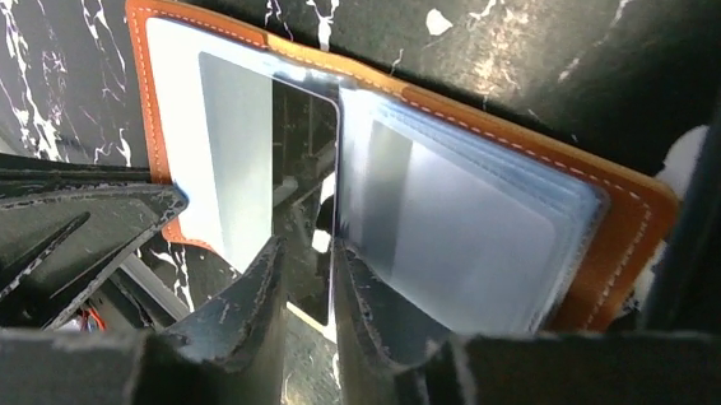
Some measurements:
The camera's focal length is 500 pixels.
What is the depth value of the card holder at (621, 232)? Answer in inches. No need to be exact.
~4 inches

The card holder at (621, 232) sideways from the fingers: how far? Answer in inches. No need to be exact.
Right: 2 inches

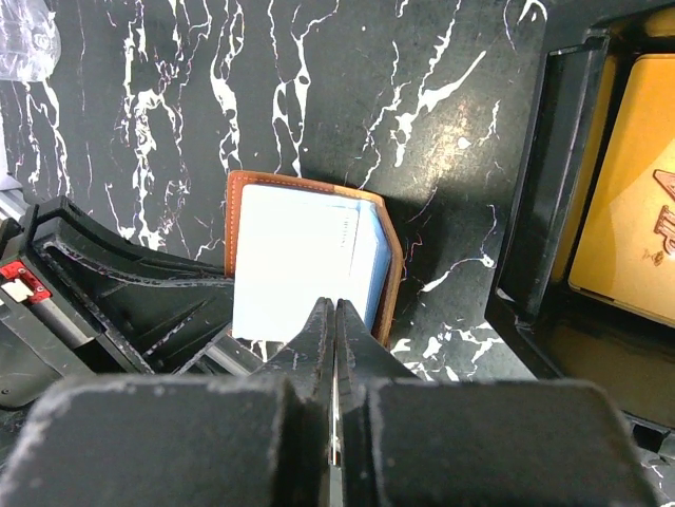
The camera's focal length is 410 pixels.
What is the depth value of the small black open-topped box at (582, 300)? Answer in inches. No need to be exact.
~7 inches

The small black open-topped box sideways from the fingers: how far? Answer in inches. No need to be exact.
Right: 4 inches

